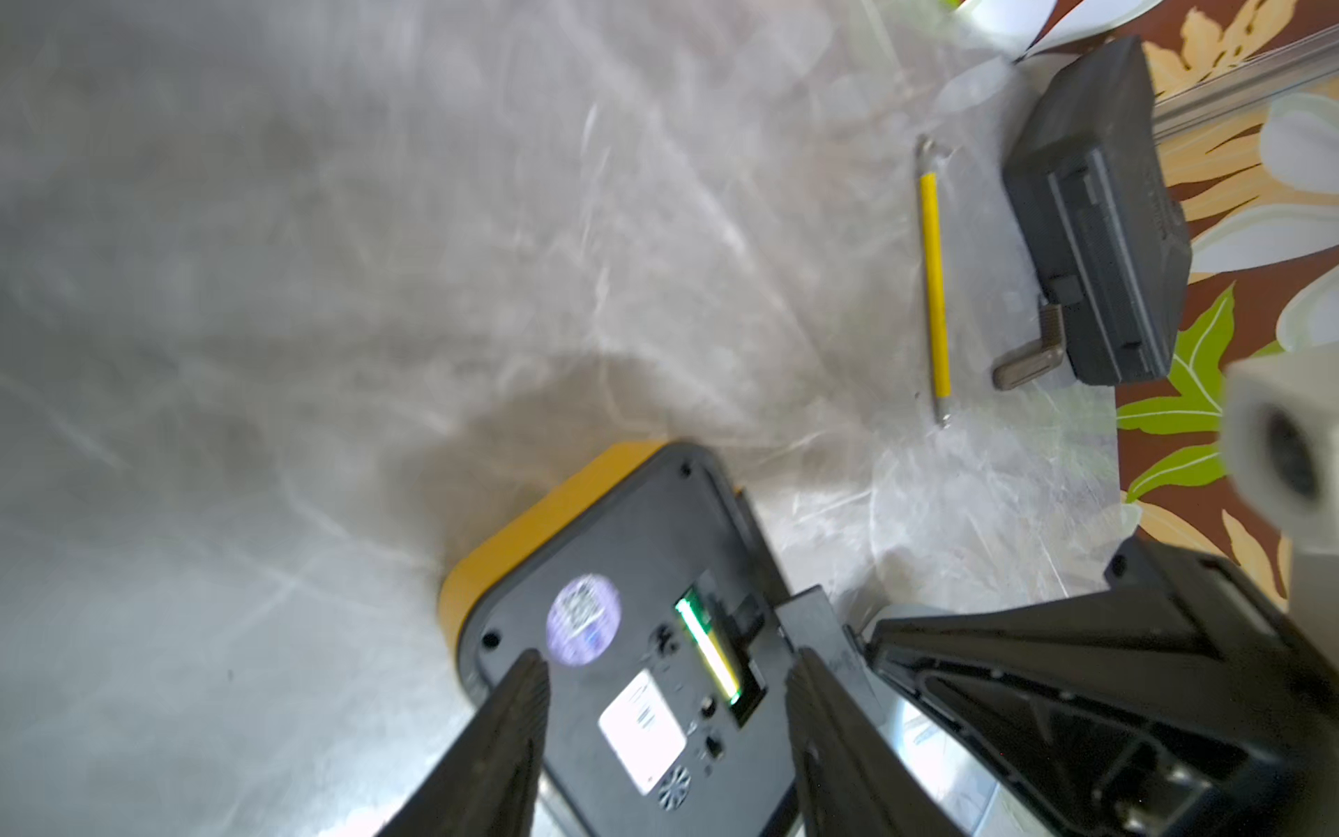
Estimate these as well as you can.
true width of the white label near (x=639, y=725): 2.1 centimeters
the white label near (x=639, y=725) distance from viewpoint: 14.8 centimeters
